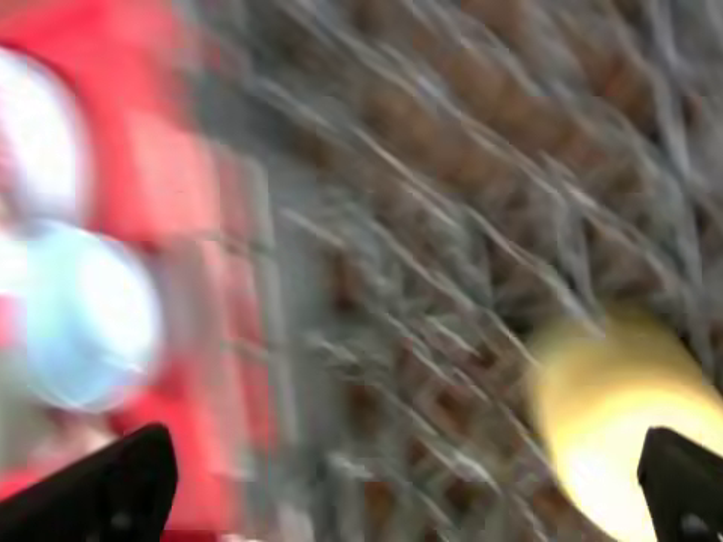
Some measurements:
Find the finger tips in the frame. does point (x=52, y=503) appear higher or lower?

lower

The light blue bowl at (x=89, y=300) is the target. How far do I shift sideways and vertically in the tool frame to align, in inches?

left 9 inches / down 4 inches

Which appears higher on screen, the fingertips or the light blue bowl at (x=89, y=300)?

the light blue bowl at (x=89, y=300)

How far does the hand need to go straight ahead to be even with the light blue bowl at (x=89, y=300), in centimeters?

23 centimeters

